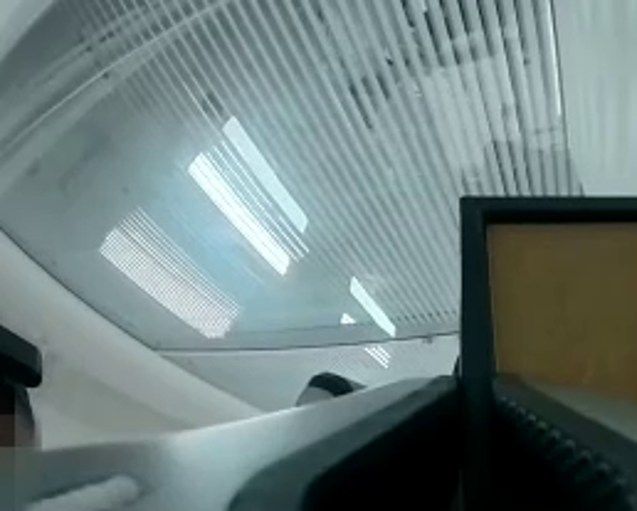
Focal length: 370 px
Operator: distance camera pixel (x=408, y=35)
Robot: In camera coordinates, pixel (x=408, y=35) has a depth of 0.428 metres.
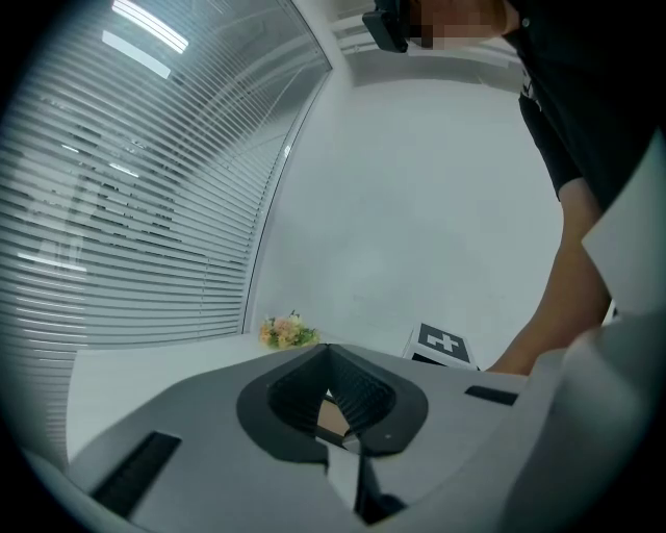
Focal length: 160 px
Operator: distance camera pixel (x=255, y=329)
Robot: In camera coordinates, pixel (x=255, y=329) has a depth of 0.578 metres.
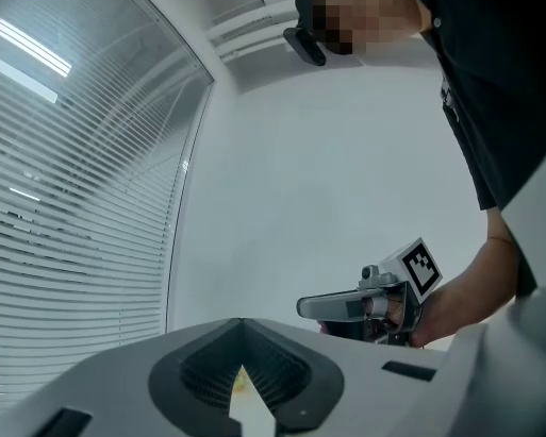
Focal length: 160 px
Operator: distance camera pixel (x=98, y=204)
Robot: In camera coordinates, pixel (x=98, y=204) has a depth of 0.270 metres.
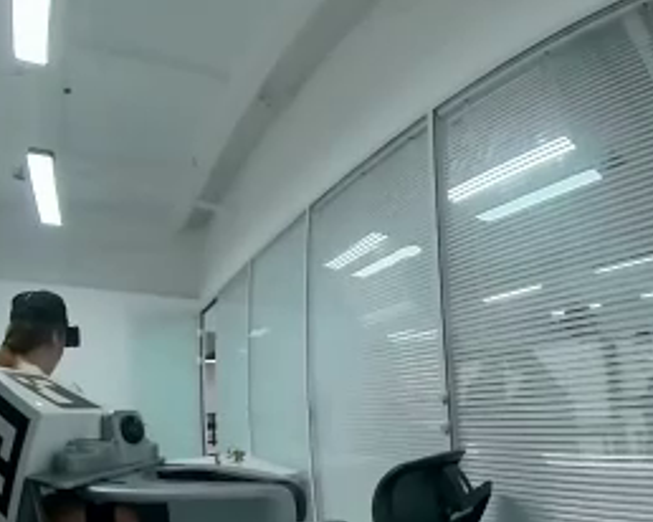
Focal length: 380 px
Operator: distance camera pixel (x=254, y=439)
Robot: In camera coordinates, pixel (x=254, y=439) has a depth of 2.959 metres.
